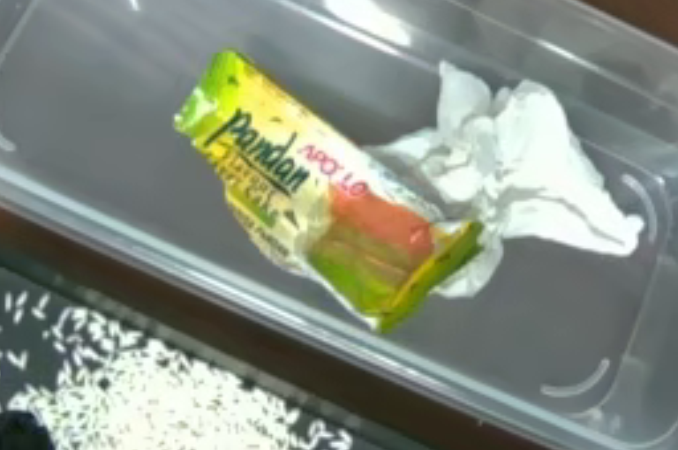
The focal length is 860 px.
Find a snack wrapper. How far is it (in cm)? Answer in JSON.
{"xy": [337, 223], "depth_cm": 33.6}
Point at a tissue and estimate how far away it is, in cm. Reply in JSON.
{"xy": [501, 162], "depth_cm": 33.9}
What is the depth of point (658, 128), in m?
0.344
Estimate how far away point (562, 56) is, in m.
0.321
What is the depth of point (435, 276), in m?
0.318
